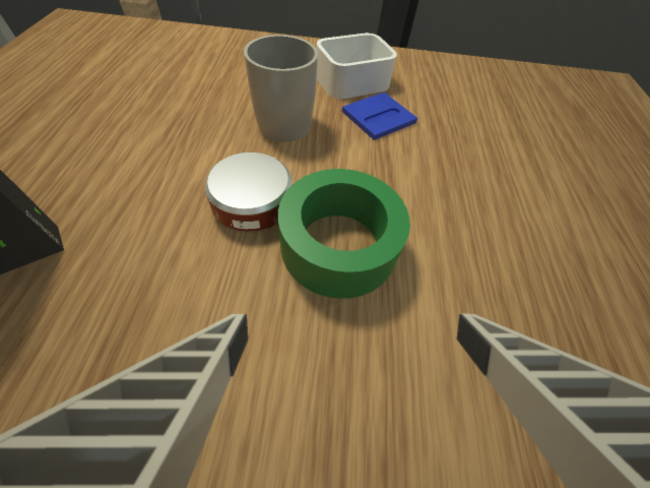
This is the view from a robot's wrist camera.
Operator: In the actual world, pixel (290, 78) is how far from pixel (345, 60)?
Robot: 0.22 metres
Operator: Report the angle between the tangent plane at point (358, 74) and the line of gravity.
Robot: 0 degrees
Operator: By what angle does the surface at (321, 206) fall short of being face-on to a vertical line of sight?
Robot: 90 degrees
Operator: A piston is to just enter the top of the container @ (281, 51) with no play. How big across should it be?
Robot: 0.07 metres
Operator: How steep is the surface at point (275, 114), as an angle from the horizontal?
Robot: 86 degrees
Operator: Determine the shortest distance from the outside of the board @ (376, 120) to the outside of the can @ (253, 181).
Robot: 0.14 metres
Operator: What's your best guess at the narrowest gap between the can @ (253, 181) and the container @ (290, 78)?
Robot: 0.06 metres
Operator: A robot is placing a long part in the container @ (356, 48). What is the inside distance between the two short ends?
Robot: 0.09 metres
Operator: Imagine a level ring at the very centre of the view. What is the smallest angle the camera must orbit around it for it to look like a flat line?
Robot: 55 degrees
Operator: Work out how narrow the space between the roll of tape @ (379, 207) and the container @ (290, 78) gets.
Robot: 0.10 metres
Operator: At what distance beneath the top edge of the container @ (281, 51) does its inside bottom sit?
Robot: 0.09 metres
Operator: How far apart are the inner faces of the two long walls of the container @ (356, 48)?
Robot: 0.07 metres
